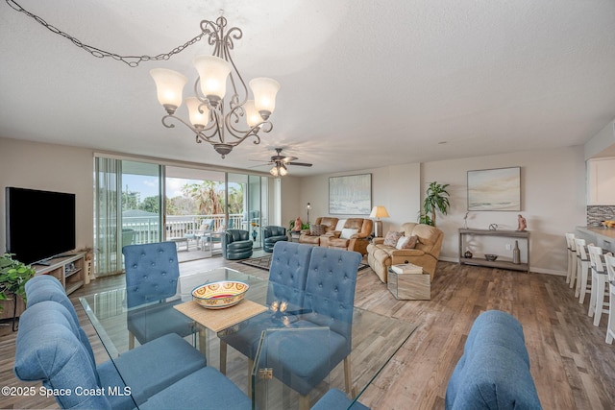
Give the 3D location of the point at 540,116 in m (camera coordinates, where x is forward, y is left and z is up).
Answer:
(2.91, -2.79, 1.06)

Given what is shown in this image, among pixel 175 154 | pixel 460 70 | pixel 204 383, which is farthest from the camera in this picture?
pixel 175 154

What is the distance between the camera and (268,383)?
3.64ft

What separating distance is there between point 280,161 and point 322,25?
273 cm

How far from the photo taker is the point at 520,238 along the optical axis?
193 inches

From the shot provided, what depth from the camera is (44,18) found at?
137 centimetres

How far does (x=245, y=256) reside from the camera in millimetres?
5906

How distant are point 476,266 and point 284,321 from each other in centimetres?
515

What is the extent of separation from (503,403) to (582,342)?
3.07 metres

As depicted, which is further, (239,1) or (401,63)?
(401,63)

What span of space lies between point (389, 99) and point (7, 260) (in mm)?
4272

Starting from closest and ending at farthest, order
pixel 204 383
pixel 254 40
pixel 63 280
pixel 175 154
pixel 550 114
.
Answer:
pixel 204 383, pixel 254 40, pixel 550 114, pixel 63 280, pixel 175 154

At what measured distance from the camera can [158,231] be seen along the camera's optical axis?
208 inches

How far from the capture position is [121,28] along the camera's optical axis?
145cm

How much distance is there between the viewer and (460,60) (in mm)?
1785

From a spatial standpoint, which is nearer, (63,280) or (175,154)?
(63,280)

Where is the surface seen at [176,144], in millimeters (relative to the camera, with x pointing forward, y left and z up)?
(4125, 2230, 1029)

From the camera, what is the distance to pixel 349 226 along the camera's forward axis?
668 cm

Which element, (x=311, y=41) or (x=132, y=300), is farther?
(x=132, y=300)

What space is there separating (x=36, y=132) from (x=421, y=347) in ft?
18.0

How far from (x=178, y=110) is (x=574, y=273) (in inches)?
241

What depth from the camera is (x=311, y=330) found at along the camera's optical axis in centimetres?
153

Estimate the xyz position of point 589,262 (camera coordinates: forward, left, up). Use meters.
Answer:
(3.10, -3.61, -0.74)
